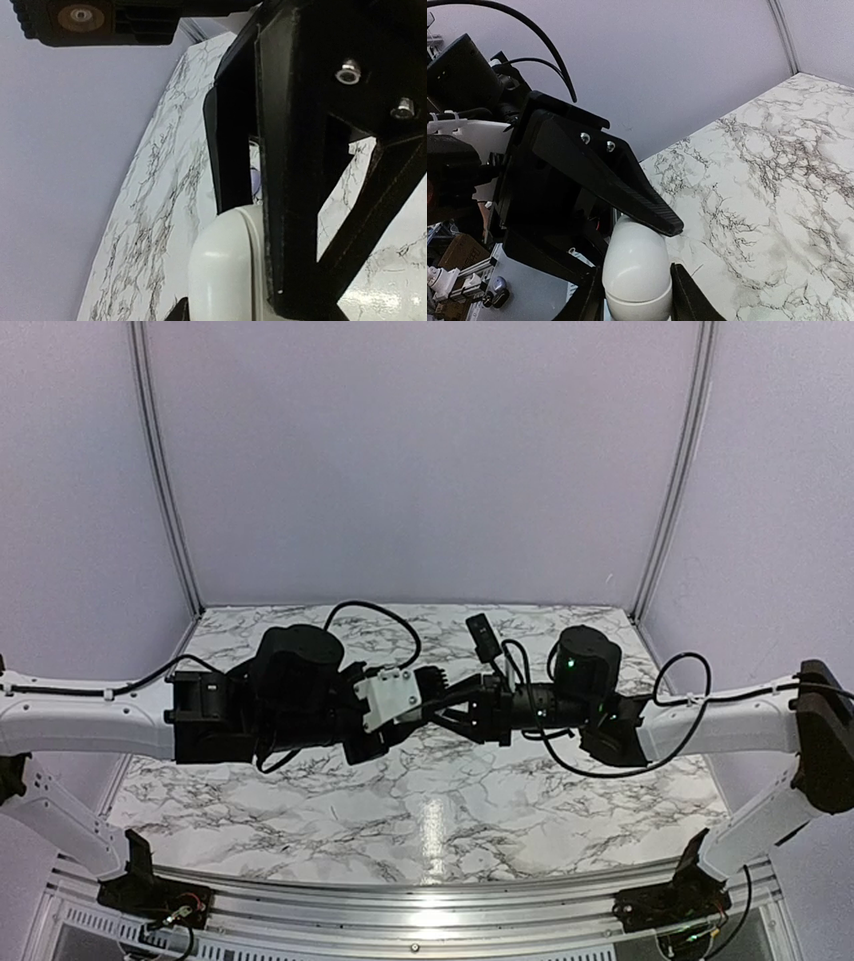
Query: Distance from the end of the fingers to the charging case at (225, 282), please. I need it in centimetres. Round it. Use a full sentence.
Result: From the end effector fingertips to the charging case at (225, 282) it is 3 cm.
